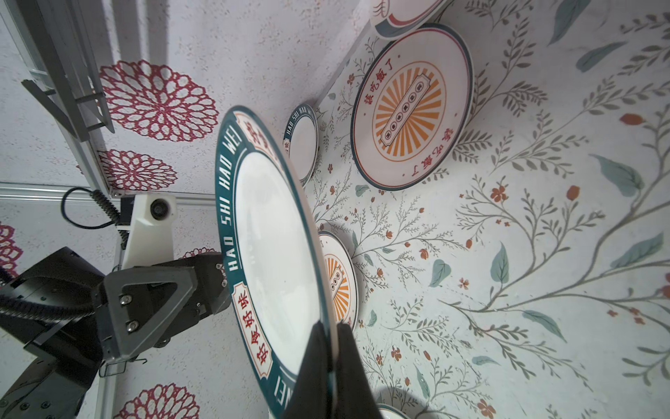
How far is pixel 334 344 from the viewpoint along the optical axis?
7.6cm

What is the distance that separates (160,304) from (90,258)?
2.176ft

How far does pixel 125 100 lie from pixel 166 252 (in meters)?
0.38

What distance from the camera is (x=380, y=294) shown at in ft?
1.07

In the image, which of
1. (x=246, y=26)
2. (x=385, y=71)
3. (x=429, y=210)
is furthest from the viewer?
(x=246, y=26)

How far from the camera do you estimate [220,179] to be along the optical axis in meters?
0.18

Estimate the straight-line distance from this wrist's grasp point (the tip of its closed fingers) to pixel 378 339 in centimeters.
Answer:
27.1

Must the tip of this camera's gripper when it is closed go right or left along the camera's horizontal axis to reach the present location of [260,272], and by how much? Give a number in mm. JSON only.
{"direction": "left", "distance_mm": 58}

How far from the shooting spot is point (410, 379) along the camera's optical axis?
0.28 metres

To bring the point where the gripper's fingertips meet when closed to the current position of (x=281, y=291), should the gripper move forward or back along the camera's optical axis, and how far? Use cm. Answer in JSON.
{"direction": "forward", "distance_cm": 7.4}

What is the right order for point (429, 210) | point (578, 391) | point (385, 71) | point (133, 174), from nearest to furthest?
point (578, 391) → point (429, 210) → point (385, 71) → point (133, 174)

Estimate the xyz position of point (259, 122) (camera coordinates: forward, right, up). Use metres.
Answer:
(0.105, -0.033, 0.034)

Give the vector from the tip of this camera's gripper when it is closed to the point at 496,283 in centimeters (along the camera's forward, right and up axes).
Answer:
(11.6, 14.8, -1.7)

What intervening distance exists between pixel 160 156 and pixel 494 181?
0.72m

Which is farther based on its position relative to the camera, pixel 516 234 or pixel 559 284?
pixel 516 234

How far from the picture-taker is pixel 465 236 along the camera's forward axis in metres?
0.23

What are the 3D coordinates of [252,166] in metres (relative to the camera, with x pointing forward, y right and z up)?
(0.151, -0.052, 0.022)

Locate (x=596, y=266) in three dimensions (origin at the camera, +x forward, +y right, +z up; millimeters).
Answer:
(161, 181, -41)

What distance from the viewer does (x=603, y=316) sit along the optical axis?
0.16 m

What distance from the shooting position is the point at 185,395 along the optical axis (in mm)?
641

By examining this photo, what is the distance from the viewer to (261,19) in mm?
375

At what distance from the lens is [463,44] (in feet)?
0.74

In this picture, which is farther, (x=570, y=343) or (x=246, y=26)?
(x=246, y=26)

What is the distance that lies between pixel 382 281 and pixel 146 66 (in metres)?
0.51

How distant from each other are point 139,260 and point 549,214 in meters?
0.36

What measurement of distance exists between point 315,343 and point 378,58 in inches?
13.55
